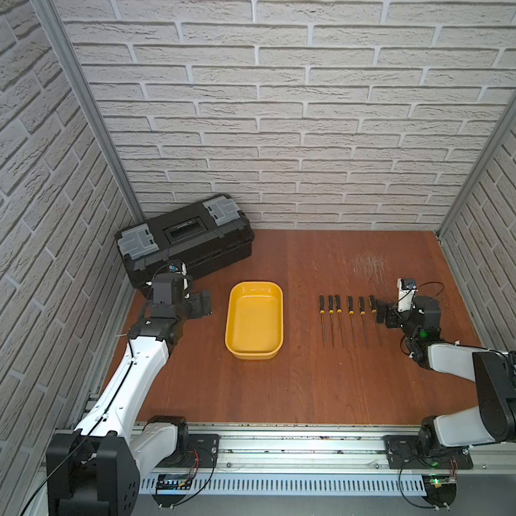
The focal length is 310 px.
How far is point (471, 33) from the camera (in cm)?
76.2
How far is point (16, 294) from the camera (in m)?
0.652
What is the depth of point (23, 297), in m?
0.669
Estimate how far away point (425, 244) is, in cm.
120.4
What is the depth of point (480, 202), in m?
1.052
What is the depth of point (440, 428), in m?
0.642
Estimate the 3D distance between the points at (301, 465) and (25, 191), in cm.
88.1
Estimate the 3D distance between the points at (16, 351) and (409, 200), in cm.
123.1
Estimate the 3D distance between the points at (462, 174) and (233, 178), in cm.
79.2
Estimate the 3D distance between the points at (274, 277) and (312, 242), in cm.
22.0
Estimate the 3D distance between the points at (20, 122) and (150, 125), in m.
0.352
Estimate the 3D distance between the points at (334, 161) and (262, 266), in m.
0.439
